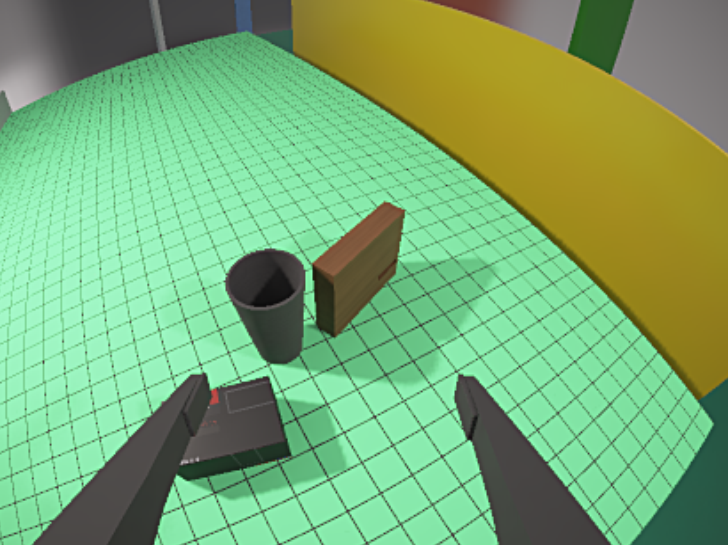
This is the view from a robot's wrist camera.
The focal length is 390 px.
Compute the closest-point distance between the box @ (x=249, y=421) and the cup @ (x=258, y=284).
3.1 centimetres
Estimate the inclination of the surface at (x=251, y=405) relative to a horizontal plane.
0°
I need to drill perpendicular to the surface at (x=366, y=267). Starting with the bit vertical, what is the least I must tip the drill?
90°
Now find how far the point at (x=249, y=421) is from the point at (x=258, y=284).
12.9 centimetres
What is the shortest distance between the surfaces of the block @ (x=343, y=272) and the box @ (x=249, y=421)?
8.9 centimetres
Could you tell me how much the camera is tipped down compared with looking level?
47°
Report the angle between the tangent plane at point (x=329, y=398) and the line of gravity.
90°
